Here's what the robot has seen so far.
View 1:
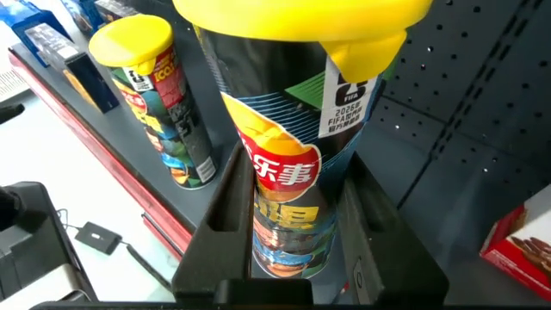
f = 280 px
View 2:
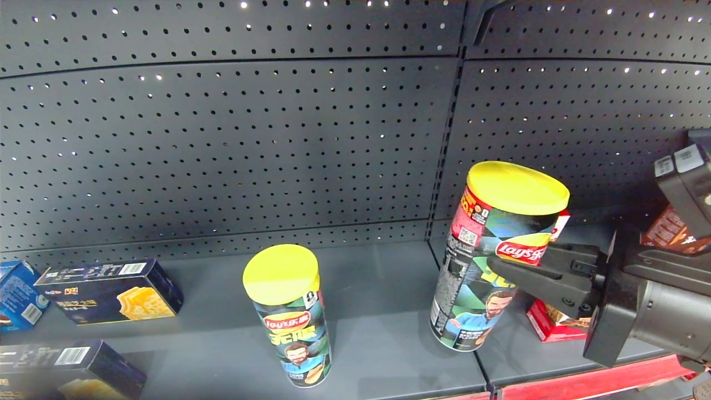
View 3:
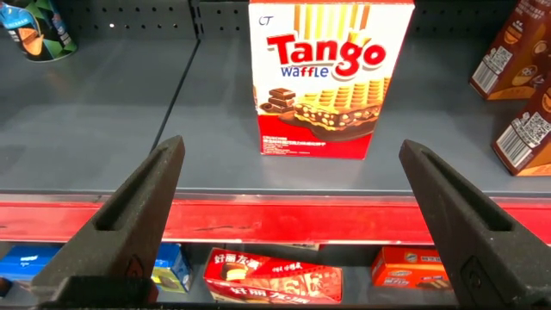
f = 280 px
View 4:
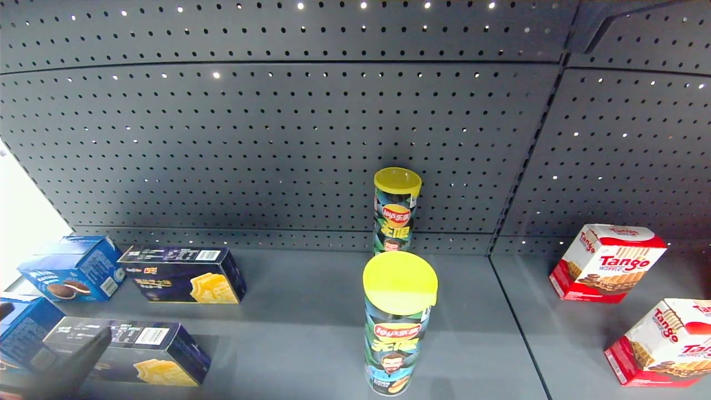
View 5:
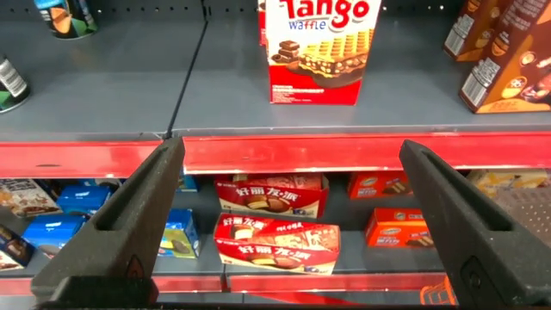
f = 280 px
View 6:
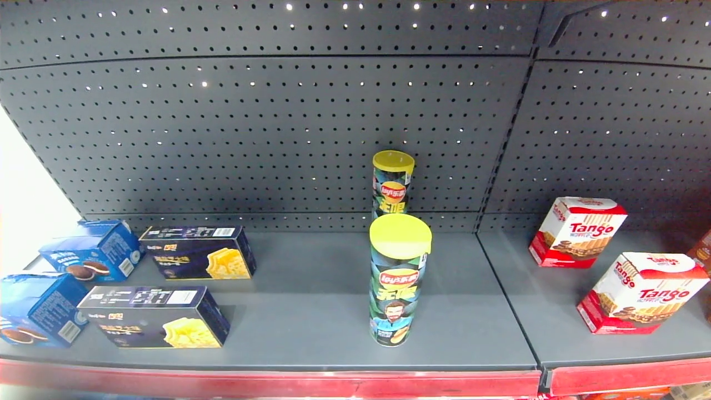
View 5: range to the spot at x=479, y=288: 0.075 m.
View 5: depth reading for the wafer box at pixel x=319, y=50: 0.267 m.
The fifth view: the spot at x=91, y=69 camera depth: 0.375 m.
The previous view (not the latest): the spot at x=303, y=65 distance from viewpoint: 0.280 m.
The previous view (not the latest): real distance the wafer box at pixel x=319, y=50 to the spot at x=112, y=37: 0.348 m.
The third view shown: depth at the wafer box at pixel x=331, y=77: 0.198 m.
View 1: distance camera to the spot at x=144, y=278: 1.265 m.
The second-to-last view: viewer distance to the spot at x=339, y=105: 0.313 m.
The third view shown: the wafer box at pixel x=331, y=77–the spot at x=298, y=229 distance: 0.124 m.
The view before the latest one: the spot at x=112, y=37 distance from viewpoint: 0.432 m.
